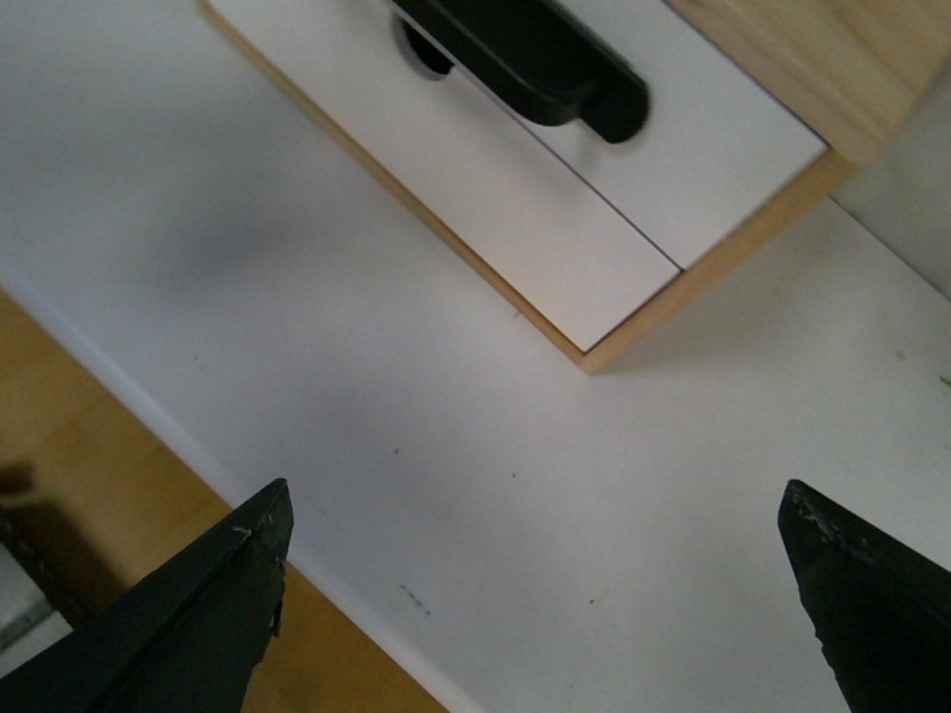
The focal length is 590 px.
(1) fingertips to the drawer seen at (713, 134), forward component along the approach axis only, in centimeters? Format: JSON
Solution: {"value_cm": 14}
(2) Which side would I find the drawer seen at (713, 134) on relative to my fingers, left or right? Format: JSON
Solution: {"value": "right"}
